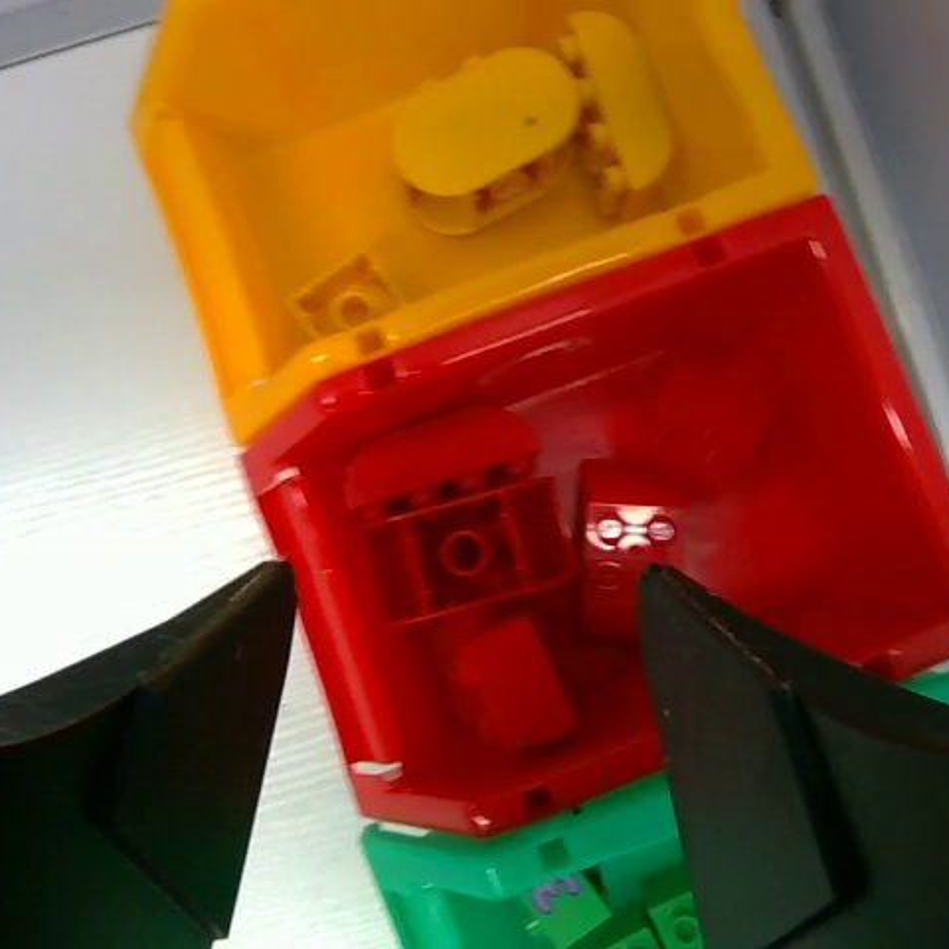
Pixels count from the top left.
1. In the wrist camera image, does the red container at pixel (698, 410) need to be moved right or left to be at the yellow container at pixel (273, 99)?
left
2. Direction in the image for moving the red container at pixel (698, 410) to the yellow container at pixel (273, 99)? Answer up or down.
up
